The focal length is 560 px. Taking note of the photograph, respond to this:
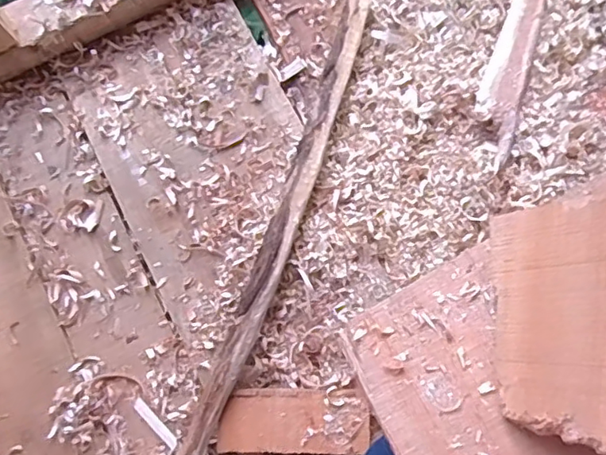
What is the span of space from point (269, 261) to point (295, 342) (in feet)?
0.231

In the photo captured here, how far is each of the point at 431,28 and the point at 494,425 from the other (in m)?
0.368

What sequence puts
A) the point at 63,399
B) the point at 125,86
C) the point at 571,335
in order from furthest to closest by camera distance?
the point at 125,86, the point at 63,399, the point at 571,335

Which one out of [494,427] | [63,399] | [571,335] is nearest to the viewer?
[571,335]

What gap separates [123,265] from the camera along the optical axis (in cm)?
48.3

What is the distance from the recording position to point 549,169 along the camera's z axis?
1.542 feet

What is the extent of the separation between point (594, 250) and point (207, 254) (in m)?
0.318

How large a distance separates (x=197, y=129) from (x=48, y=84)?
0.144m

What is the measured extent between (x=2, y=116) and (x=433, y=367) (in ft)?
1.444

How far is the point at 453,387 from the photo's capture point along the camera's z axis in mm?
283

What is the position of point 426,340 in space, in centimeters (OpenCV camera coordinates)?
(6.4, 5.9, 29.3)

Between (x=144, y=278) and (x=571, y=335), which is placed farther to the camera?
(x=144, y=278)

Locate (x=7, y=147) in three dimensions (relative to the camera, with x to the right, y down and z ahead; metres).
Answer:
(-0.264, -0.071, 0.505)

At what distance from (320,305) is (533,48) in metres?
0.291

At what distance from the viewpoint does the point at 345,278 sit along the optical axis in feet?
1.527

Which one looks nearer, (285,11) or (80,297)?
(80,297)

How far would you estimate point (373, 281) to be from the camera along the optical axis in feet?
1.533

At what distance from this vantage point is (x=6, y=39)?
47.2 cm

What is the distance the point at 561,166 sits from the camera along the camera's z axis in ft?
1.538

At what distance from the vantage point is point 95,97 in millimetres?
513

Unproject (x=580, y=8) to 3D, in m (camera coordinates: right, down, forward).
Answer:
(0.249, -0.196, 0.500)

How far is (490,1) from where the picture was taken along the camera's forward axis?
20.11 inches
